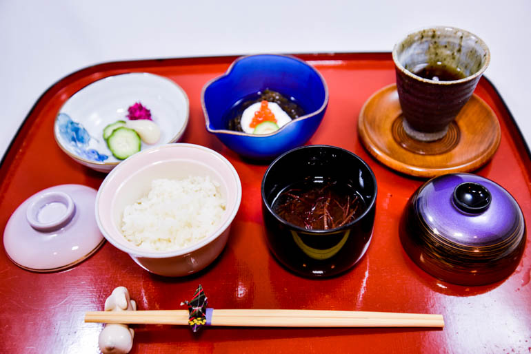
20 cm of clearance, enough for the black lacquer bowl at pixel column 319, row 242? Return JSON.
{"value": true}

Along its longest axis, how long is the wooden chopstick at pixel column 275, row 317? Report lengths in cm. Return JSON.
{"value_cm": 23.5}

If you measured from the camera, would the wooden coaster or the black lacquer bowl at pixel column 319, row 242 be closer? Return JSON.
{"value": "black lacquer bowl"}

Could a parallel gripper set to 4.4 cm close around the white ceramic dish at pixel column 140, row 186? Return JSON.
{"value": false}

width of the blue flower-shaped bowl at pixel column 259, row 80? Report lengths in cm. Return JSON.
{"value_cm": 11.1}

Which one is deeper in the image, the wooden chopstick at pixel column 275, row 317 or the blue flower-shaped bowl at pixel column 259, row 80? Return JSON.
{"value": "blue flower-shaped bowl"}

